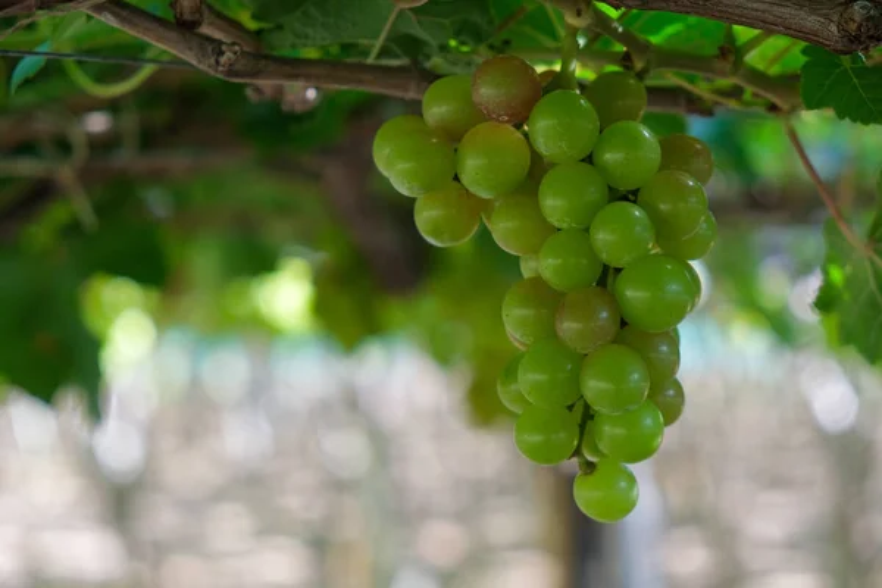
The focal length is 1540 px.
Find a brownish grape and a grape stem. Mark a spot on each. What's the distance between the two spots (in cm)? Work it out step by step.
Brownish grape: at (506, 88), depth: about 45.5 cm
Grape stem: at (569, 59), depth: about 46.9 cm
Gap across the image: about 2.3 cm
Depth gap = 46.9 - 45.5 = 1.4 cm
Straight-line distance = sqrt(gap across the image^2 + depth gap^2) = sqrt(2.3^2 + 1.4^2) = 2.7 cm
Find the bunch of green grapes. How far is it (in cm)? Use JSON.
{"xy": [572, 255], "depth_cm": 45.1}
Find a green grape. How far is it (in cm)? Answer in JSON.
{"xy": [654, 293], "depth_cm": 44.0}
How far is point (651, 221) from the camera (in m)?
0.46
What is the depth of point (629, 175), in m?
0.45
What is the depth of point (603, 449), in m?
0.45
